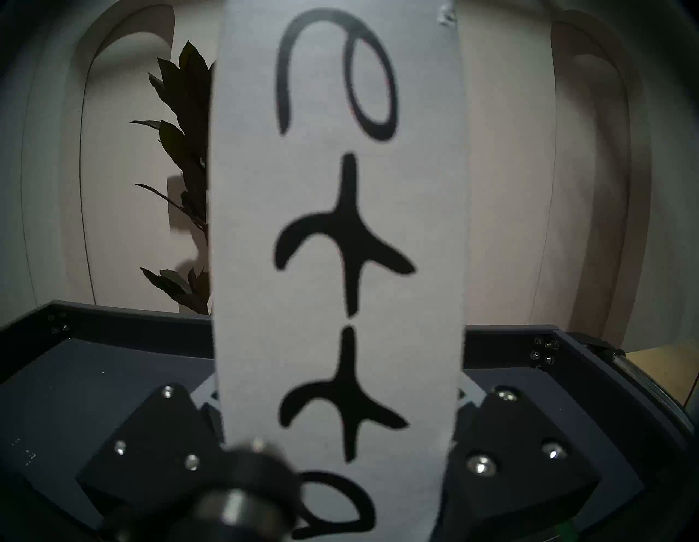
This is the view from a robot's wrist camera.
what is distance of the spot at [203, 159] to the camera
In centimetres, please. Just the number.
94.4
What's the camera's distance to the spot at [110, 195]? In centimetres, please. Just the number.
132.1
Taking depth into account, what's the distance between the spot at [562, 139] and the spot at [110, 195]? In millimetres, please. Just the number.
2530
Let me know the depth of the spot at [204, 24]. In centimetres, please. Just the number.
95.5
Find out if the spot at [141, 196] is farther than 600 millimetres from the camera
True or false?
true
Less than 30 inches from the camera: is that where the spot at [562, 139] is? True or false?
false
